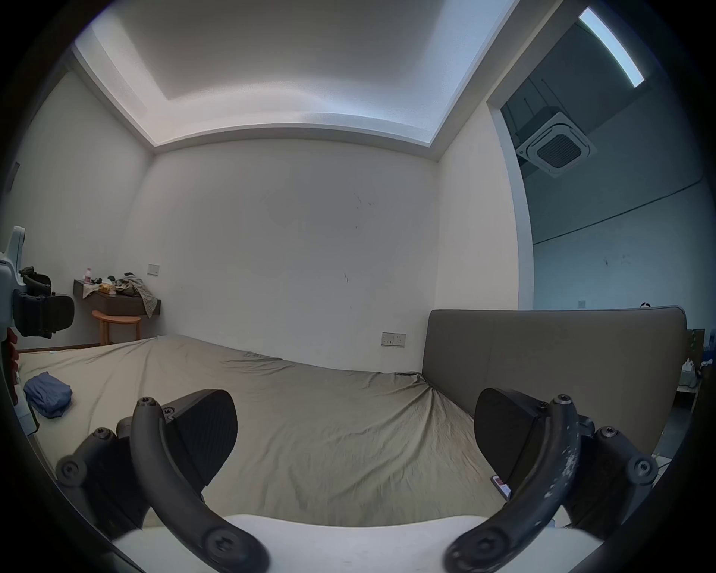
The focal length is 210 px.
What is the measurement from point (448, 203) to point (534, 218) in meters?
4.482

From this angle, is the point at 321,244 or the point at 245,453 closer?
the point at 245,453

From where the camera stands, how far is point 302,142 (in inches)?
63.00

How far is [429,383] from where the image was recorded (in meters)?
1.272

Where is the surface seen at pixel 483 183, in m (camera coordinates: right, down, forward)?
(0.738, -0.614, 1.013)

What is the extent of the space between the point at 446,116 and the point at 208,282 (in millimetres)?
2250

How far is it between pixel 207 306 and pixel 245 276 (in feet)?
1.378

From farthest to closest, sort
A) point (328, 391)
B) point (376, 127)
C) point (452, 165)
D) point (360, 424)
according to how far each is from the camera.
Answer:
point (376, 127), point (452, 165), point (328, 391), point (360, 424)

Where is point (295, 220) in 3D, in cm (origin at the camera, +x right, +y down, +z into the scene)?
(-48.3, -51.3, 152.6)

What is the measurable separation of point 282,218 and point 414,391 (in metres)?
1.520

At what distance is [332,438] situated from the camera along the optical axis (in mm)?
598

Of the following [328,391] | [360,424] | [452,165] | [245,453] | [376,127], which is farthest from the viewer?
[376,127]

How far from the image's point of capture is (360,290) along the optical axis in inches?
60.04

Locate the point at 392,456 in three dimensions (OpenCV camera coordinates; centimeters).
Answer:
(10.9, 53.0, 52.2)

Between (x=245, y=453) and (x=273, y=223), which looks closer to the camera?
(x=245, y=453)

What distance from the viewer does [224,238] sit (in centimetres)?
145.9

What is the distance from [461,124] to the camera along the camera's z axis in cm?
118.4

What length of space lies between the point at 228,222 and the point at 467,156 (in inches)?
74.45

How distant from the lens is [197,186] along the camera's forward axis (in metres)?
1.466

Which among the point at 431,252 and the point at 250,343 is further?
the point at 431,252

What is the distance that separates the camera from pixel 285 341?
1442 mm

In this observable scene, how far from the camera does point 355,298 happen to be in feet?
4.973

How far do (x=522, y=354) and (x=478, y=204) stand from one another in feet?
2.930
